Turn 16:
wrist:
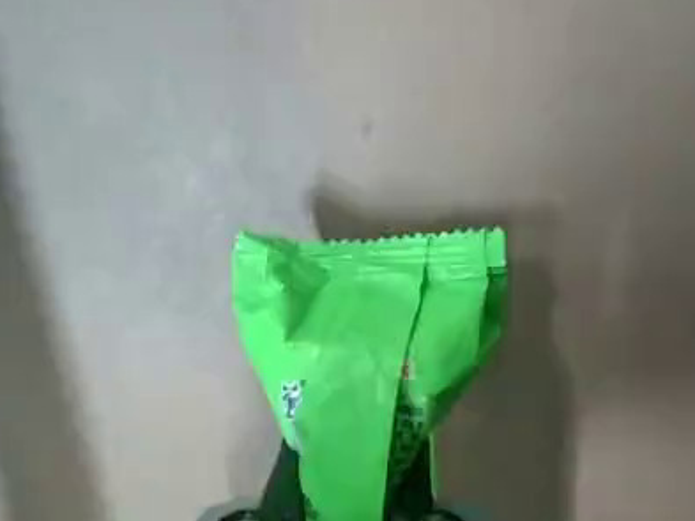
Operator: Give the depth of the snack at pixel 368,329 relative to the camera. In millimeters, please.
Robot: The camera is 127 millimetres from the snack at pixel 368,329.
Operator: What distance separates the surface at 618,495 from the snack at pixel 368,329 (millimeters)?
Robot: Roughly 84 millimetres in a straight line.
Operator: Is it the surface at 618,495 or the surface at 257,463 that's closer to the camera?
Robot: the surface at 618,495
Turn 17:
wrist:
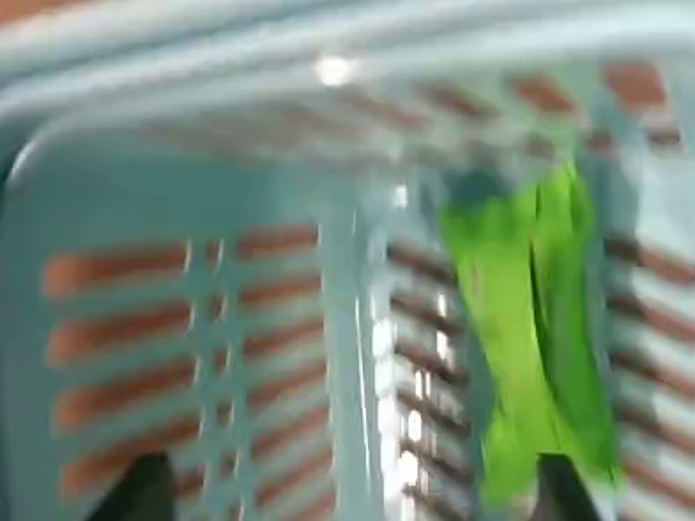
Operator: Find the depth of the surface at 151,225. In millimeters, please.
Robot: It's roughly 217 millimetres from the lens.
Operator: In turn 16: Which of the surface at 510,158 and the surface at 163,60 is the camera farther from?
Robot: The surface at 163,60 is deeper.
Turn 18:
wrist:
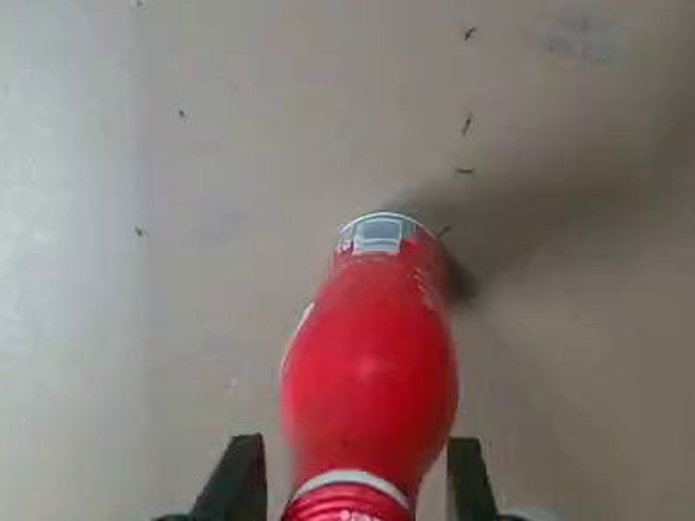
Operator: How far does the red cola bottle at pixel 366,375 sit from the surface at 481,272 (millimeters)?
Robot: Roughly 137 millimetres.
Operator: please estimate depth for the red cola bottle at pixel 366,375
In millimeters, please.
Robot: That's 171 millimetres.
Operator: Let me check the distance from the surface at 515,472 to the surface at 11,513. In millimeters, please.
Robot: About 252 millimetres apart.
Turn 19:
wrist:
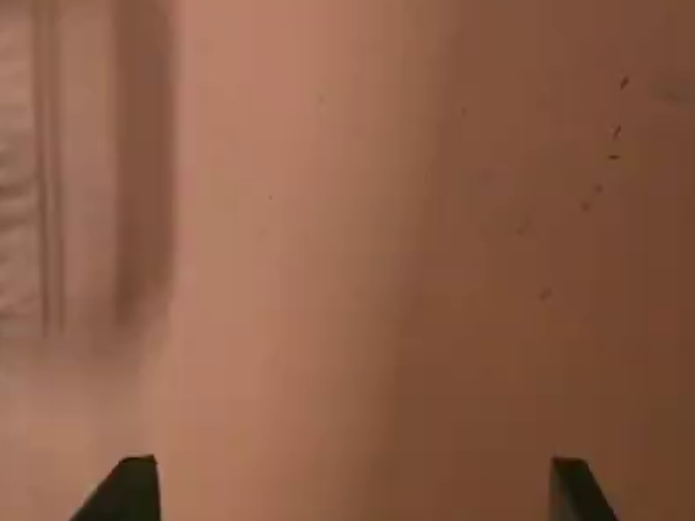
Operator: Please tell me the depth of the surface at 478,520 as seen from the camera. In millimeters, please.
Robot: Approximately 574 millimetres.
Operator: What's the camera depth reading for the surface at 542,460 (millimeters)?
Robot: The surface at 542,460 sits about 561 millimetres away.
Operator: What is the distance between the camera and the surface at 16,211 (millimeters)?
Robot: It's roughly 517 millimetres from the lens.
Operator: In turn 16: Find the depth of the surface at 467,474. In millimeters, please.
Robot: Approximately 176 millimetres.
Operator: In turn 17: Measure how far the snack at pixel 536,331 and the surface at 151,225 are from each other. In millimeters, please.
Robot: I get 131 millimetres.
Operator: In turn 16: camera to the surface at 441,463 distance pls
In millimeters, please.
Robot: The surface at 441,463 sits about 177 millimetres away.
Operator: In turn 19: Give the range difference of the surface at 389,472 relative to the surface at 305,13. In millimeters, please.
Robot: By about 84 millimetres.
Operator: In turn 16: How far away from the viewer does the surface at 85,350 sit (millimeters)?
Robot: The depth is 209 millimetres.
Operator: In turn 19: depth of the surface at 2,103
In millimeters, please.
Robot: It's about 499 millimetres away.
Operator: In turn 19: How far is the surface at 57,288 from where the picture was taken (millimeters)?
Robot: Maybe 531 millimetres.
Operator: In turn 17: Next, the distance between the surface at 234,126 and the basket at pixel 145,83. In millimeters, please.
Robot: Looks like 37 millimetres.
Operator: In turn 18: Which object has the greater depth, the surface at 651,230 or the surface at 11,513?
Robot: The surface at 11,513, it's more distant.
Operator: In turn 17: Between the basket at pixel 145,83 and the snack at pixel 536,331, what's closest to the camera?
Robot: I'd say the basket.
